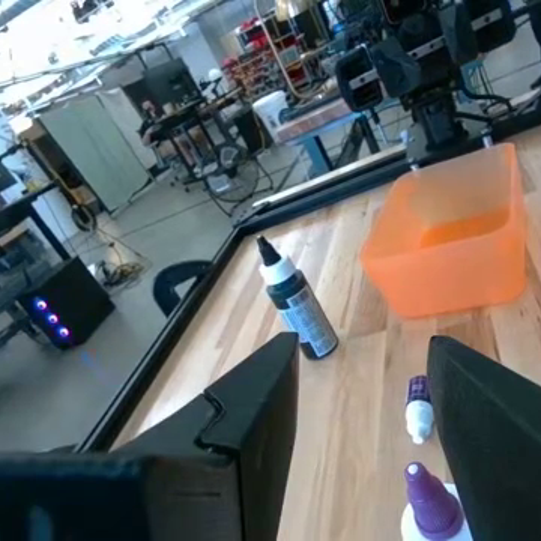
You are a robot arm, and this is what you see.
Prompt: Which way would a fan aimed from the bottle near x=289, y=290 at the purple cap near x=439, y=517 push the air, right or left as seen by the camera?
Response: right

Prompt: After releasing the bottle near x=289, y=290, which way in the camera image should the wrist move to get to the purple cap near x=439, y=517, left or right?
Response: right

